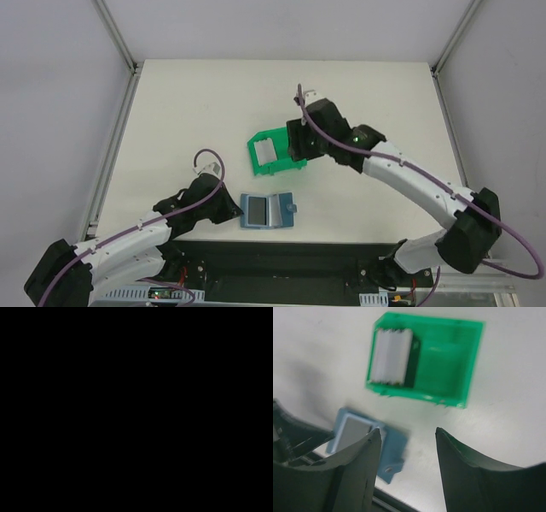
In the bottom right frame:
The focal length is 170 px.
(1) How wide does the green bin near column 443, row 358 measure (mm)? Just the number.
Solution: 164
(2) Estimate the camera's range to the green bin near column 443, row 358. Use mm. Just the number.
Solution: 306
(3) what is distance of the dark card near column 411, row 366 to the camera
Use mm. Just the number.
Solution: 292
